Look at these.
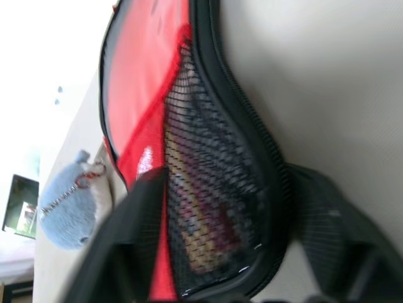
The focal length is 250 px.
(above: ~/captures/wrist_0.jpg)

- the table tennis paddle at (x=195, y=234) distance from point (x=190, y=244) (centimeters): 0.6
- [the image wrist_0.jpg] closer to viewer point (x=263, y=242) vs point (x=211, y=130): point (x=263, y=242)
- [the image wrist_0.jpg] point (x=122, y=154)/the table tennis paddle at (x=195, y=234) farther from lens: point (x=122, y=154)
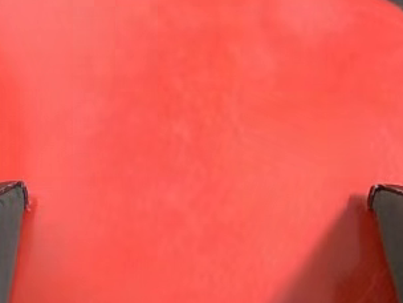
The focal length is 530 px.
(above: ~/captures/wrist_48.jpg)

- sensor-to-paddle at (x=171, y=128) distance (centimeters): 11.9
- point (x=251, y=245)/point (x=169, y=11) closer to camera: point (x=251, y=245)
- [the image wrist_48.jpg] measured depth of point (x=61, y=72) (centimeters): 12.2
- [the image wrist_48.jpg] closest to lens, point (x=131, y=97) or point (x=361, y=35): point (x=131, y=97)
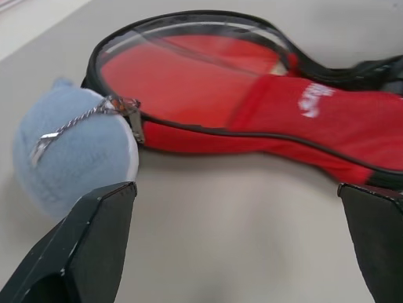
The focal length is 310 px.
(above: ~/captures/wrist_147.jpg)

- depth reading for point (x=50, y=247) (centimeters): 6.3
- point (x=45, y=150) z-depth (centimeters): 16.2
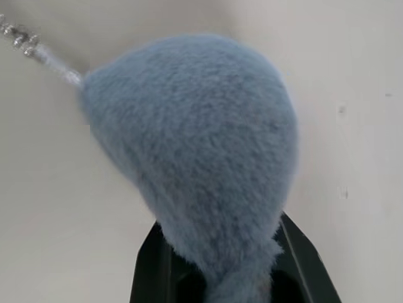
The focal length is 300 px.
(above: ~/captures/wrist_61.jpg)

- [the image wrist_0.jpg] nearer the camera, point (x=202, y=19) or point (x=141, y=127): point (x=202, y=19)
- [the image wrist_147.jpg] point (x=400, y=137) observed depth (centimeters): 20.4
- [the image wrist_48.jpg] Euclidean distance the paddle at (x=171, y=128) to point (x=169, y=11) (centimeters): 3.8
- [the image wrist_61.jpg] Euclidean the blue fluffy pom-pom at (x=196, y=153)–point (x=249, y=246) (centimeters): 2.2
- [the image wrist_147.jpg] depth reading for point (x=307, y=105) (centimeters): 22.0
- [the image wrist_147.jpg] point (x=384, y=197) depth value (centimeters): 7.7
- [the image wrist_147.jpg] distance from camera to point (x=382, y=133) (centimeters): 20.6
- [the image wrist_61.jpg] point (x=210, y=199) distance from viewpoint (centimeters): 6.1
